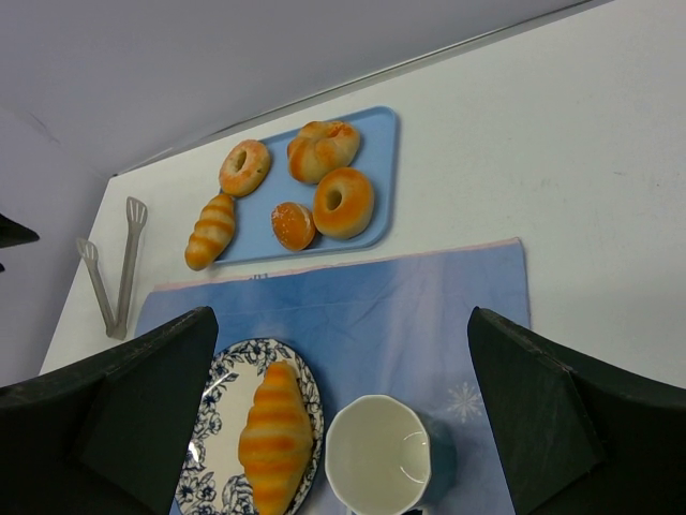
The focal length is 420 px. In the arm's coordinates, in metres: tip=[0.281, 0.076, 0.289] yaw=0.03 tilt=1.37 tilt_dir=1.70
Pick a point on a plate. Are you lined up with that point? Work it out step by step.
Plate: at (212, 487)
Spot straight below the gripper: (495, 414)
Error right in the picture ≈ -0.317 m
Error up in the picture ≈ -0.059 m
Picture right, in the arm's axes = (cos(yaw), sin(yaw)) = (cos(0.03), sin(0.03)) = (1.000, 0.030)
Picture up, in the arm's axes = (-sin(yaw), cos(yaw)) = (-0.030, 1.000)
Move = error right · picture right + error up · picture up = -0.317 · (1.000, 0.030) + (-0.059) · (-0.030, 1.000) = (-0.315, -0.069) m
Target = tip + move = (0.281, 0.076) + (-0.315, -0.069) = (-0.034, 0.007) m
Length of the move = √((-0.315)² + (-0.069)²) = 0.322 m
Lined up (within 0.02 m)? 0.322 ≥ 0.02, so no
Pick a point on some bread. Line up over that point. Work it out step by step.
Bread: at (274, 444)
Spot straight below the gripper: (495, 414)
Error right in the picture ≈ -0.199 m
Error up in the picture ≈ -0.020 m
Picture right, in the arm's axes = (cos(yaw), sin(yaw)) = (cos(0.03), sin(0.03)) = (1.000, 0.030)
Picture up, in the arm's axes = (-sin(yaw), cos(yaw)) = (-0.030, 1.000)
Move = error right · picture right + error up · picture up = -0.199 · (1.000, 0.030) + (-0.020) · (-0.030, 1.000) = (-0.198, -0.026) m
Target = tip + move = (0.281, 0.076) + (-0.198, -0.026) = (0.083, 0.050) m
Length of the move = √((-0.198)² + (-0.026)²) = 0.200 m
Lined up already (within 0.02 m)? 0.200 ≥ 0.02, so no
